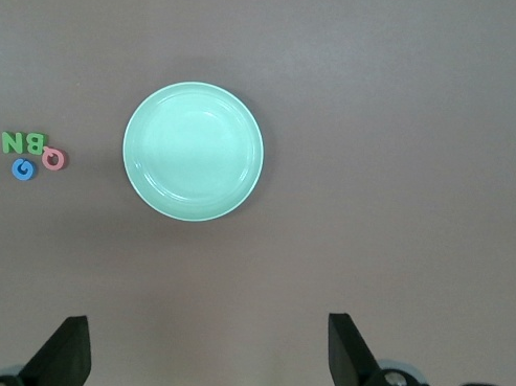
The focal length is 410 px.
**Question:** The green letter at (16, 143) is where the green plate at (193, 149) has to end up. Which way does it move, left or right?
**Answer:** left

**Question:** If the gripper fingers can only open to 120 mm, is the green plate at (193, 149) too wide to fit between them?
**Answer:** yes

